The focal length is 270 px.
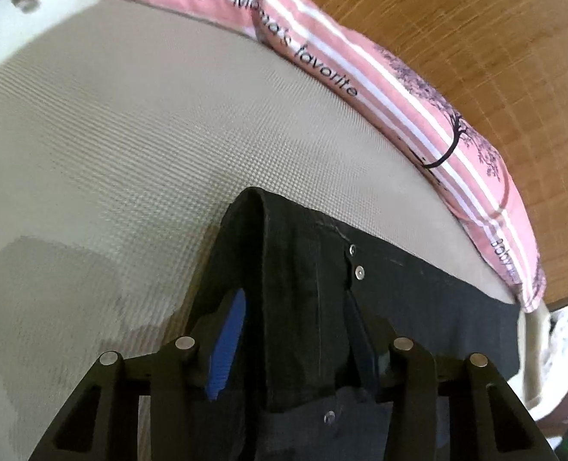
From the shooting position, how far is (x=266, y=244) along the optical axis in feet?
0.422

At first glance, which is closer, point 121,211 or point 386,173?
point 121,211

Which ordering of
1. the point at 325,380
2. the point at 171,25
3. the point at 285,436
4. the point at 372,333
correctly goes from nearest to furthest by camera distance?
1. the point at 372,333
2. the point at 285,436
3. the point at 325,380
4. the point at 171,25

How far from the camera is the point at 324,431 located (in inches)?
4.75

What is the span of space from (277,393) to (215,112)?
0.575 ft

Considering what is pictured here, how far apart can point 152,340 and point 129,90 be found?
0.505 feet

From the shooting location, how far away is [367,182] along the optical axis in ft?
0.729

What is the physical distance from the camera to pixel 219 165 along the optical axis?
157 mm

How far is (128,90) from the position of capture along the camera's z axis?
0.447ft

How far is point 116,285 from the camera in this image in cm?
10.9

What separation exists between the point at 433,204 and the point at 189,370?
307mm

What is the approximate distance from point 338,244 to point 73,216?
15.8 cm

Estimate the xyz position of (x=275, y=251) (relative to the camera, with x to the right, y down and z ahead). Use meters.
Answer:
(-0.004, 0.011, 0.132)

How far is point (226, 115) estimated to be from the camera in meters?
0.170

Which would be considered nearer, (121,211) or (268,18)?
(121,211)

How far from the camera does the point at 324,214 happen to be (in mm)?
175

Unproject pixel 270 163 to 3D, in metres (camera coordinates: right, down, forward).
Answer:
(-0.009, -0.046, 0.176)

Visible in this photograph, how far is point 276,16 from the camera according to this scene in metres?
0.181

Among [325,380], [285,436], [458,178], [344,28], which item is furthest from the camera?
[458,178]

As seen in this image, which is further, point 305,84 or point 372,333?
point 305,84

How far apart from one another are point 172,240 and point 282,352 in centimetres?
8.0

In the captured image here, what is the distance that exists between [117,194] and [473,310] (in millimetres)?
398

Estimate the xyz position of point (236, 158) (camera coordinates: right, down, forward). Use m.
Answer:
(-0.031, -0.046, 0.164)
